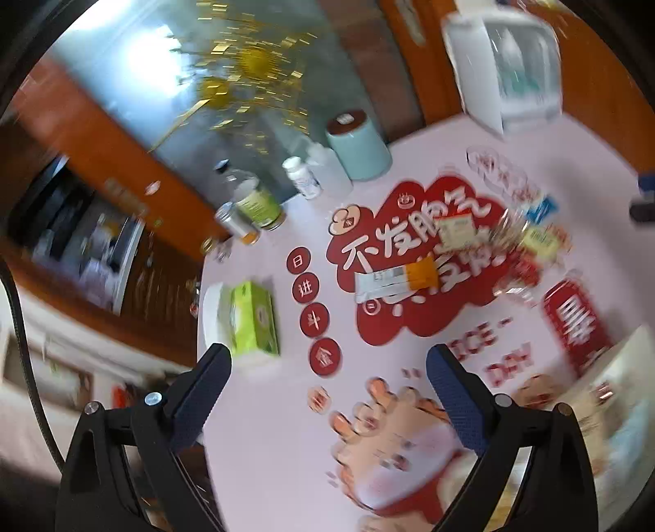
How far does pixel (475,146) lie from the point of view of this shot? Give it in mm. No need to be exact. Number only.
441
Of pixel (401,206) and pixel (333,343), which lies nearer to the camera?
pixel (333,343)
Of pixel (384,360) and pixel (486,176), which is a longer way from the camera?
pixel (486,176)
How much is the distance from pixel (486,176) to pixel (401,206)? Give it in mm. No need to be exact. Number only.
195
